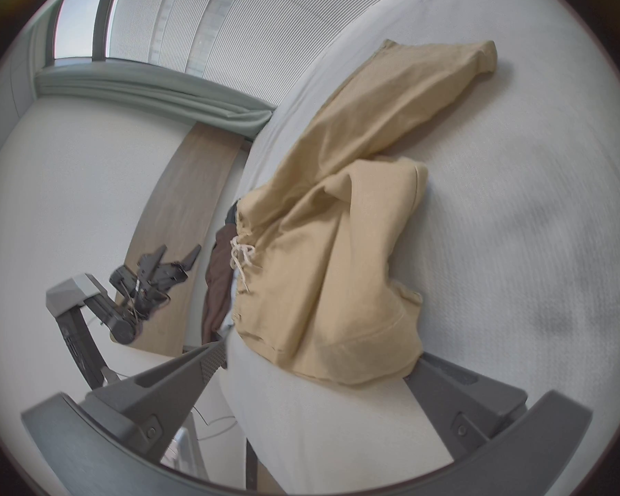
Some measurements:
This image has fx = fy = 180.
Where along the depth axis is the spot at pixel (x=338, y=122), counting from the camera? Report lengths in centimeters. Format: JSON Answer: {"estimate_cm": 13.6}
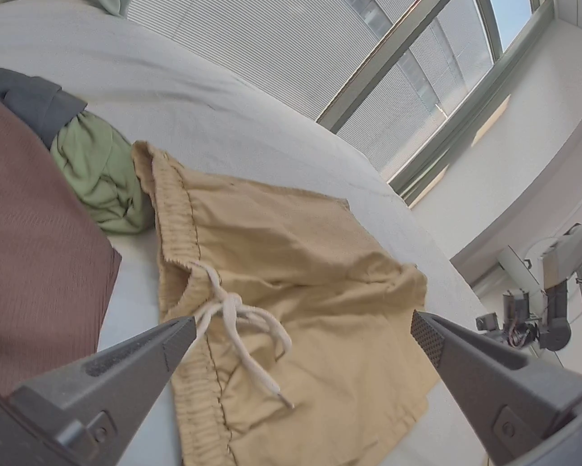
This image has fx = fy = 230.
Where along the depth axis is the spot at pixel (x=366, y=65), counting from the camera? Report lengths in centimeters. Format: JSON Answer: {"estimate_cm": 113.9}
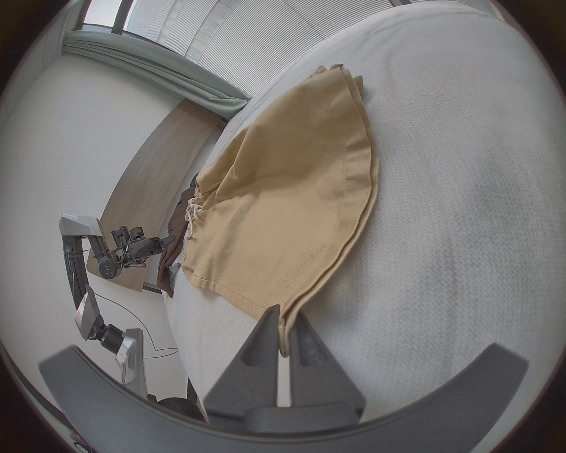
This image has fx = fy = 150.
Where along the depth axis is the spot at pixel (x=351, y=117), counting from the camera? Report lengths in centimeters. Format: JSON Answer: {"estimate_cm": 8.3}
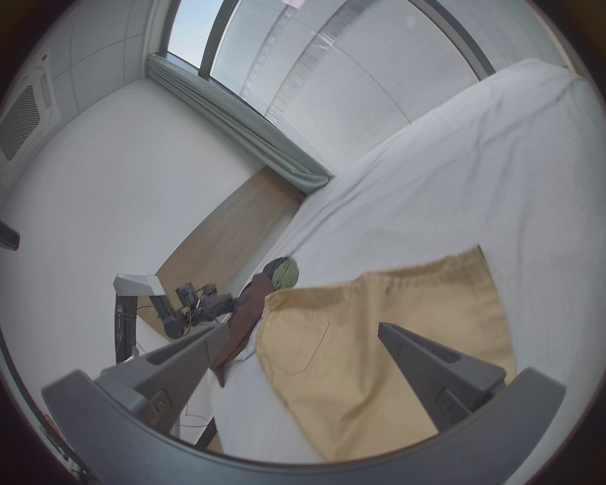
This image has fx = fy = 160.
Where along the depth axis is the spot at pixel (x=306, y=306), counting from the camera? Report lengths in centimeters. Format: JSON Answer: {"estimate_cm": 32.5}
